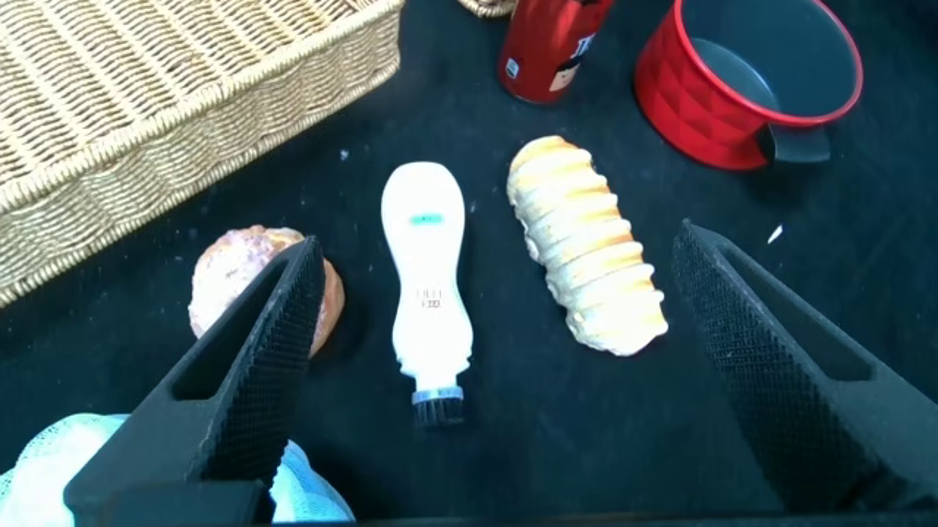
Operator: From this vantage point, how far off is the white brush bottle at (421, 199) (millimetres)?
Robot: 271 millimetres.
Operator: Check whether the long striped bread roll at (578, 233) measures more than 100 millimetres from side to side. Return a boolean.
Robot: False
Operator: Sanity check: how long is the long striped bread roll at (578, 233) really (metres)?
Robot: 0.14 metres.
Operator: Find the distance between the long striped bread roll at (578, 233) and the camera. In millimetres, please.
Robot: 280 millimetres.
